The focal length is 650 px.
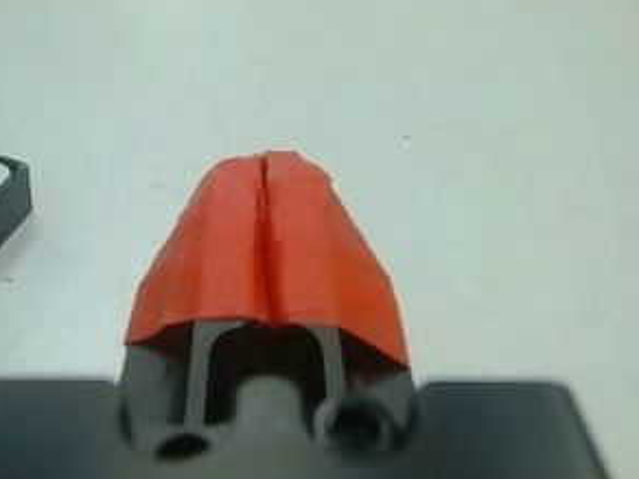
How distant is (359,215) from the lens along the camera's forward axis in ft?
0.836

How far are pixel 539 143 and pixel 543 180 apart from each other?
30 mm

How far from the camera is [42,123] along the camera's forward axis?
10.17 inches

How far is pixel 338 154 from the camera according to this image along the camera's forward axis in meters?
0.282

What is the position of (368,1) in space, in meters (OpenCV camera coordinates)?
(0.030, -0.147, 0.405)

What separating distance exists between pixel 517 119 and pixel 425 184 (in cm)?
8.5

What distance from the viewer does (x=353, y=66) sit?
34.2 centimetres

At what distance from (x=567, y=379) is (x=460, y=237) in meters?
0.067

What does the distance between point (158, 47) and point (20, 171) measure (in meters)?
0.138

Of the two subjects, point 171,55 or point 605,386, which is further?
point 171,55

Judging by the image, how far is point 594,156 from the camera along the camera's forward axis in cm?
31.9

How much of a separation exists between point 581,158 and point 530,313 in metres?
0.114

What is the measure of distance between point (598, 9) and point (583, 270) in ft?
0.914

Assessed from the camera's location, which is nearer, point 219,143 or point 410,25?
point 219,143

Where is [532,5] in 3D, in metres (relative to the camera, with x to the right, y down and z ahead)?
(0.141, -0.156, 0.447)

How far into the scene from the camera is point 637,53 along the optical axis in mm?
418

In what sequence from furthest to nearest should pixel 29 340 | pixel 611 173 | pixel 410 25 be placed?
pixel 410 25 → pixel 611 173 → pixel 29 340

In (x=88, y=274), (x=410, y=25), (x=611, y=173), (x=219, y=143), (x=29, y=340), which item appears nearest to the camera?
(x=29, y=340)

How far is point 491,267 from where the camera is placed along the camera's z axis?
0.247m

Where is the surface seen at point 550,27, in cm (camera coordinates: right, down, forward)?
(14.4, -13.4, 42.5)

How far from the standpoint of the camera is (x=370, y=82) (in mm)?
333

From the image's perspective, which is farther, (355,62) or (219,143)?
(355,62)

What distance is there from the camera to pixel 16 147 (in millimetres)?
244
